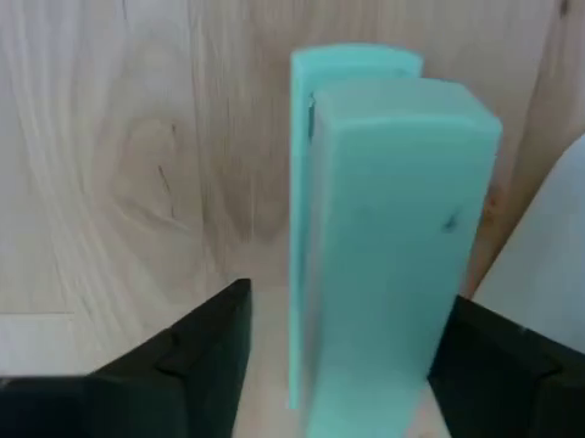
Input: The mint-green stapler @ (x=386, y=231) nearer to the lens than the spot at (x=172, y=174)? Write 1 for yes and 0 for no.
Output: 1
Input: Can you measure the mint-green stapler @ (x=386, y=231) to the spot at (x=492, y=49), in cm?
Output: 7.2 centimetres
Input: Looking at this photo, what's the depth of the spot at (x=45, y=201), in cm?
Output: 11.4 centimetres
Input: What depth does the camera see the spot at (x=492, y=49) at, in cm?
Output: 10.4 centimetres
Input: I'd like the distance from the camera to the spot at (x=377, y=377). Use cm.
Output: 8.5 centimetres
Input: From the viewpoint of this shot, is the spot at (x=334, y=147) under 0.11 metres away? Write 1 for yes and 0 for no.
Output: 1
